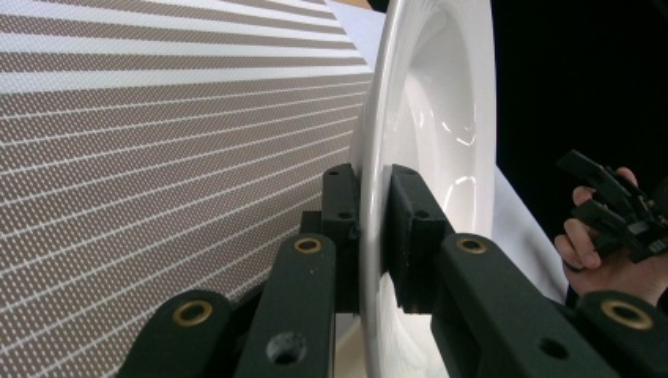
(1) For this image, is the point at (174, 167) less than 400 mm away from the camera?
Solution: yes
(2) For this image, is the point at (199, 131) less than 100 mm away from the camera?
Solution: no
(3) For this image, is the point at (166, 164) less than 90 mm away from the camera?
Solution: no
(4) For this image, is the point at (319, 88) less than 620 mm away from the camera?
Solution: yes
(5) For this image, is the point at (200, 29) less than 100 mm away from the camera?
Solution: no
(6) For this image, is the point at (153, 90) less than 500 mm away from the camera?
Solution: yes
